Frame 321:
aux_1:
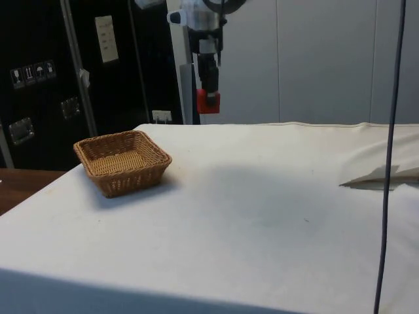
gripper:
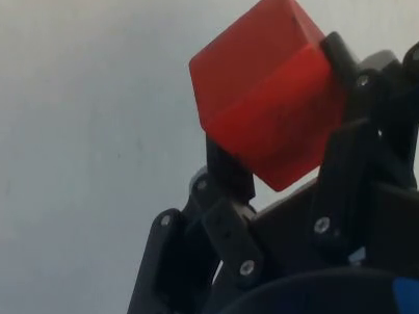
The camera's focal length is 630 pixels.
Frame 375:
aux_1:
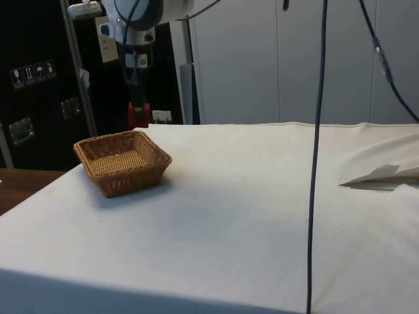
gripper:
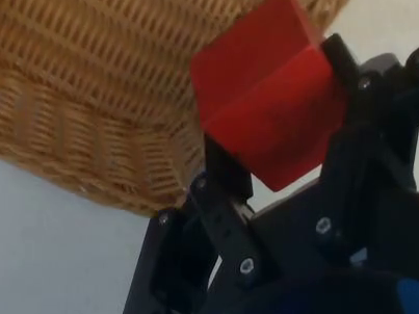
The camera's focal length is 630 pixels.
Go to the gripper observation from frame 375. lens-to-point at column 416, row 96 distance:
176 mm
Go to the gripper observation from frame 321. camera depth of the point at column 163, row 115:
436 mm
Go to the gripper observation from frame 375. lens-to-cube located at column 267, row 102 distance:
210 mm
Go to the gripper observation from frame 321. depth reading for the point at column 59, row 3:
388 mm
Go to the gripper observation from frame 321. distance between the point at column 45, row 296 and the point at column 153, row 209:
120 mm
